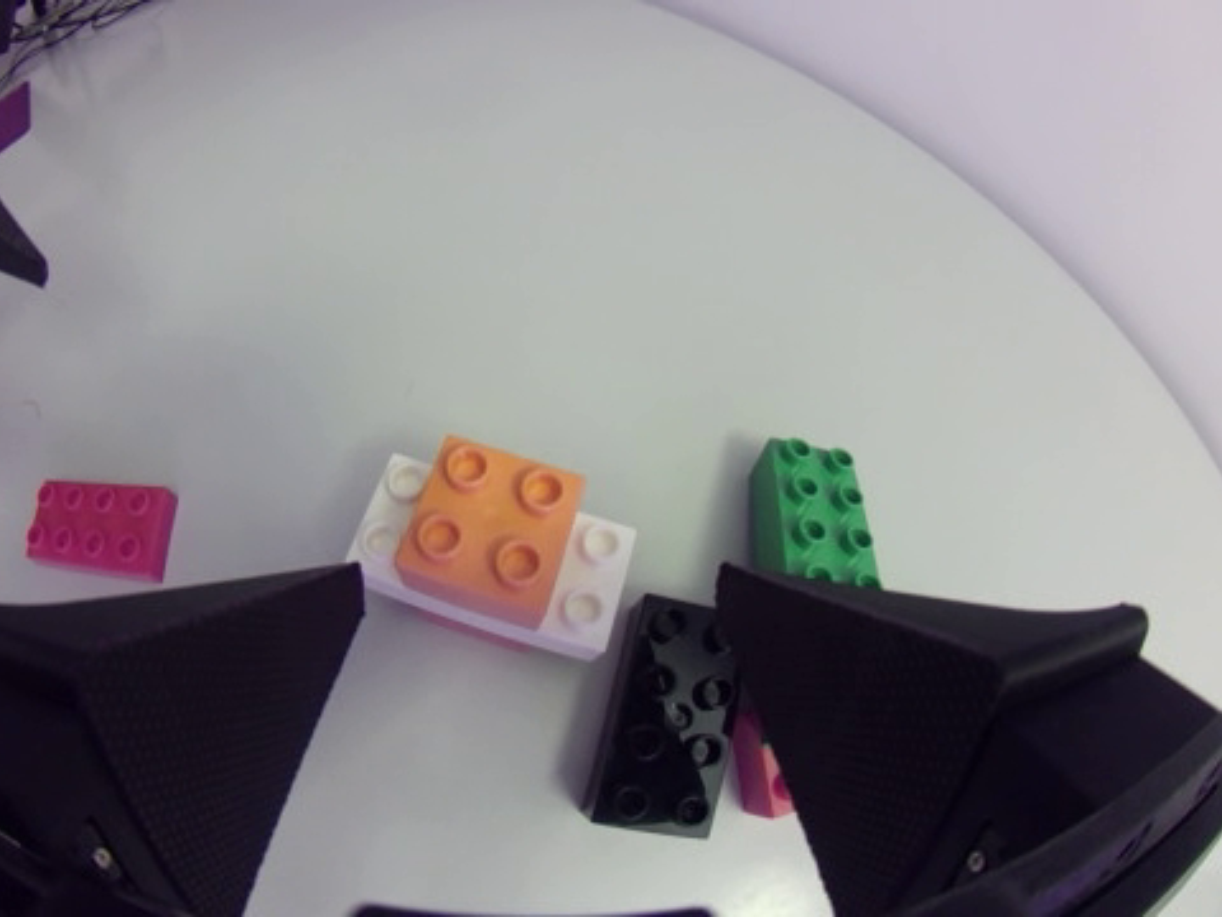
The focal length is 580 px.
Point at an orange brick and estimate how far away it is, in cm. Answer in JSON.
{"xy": [495, 518], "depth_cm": 11.5}
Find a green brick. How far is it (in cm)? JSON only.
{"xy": [810, 531], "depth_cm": 15.0}
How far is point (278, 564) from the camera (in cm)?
16.2
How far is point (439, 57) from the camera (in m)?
0.338
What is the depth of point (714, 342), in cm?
21.9
